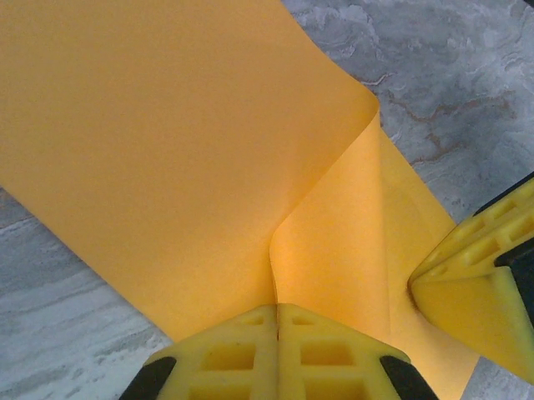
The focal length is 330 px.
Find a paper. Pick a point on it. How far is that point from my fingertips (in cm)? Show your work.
Where the fingertips would meet: pixel (275, 323), depth ~ 9.3 cm
Paper: pixel (169, 128), depth ~ 9.1 cm
Forward = object depth - fingertip depth = 9.1 - 9.3 = -0.2 cm
Right of the fingertips ~ -3.0 cm
Down from the fingertips ~ -5.5 cm
Straight-line distance = sqrt(forward**2 + right**2 + down**2) = sqrt((-0.2)**2 + (-3.0)**2 + (-5.5)**2) = 6.3 cm
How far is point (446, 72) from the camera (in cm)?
13.8
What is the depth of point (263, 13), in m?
0.107
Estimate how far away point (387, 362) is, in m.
0.061
